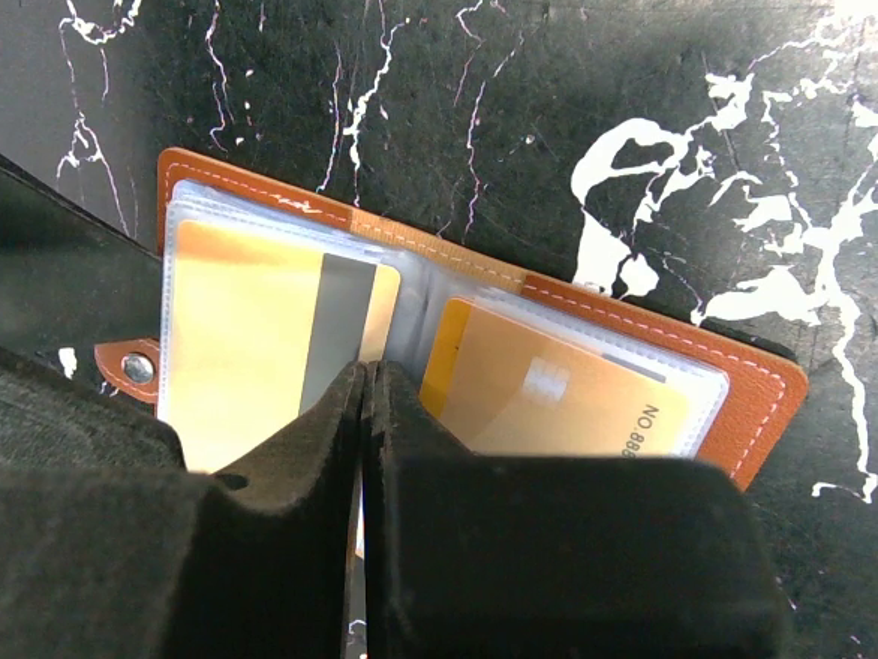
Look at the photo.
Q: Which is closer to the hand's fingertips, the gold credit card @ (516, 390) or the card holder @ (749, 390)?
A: gold credit card
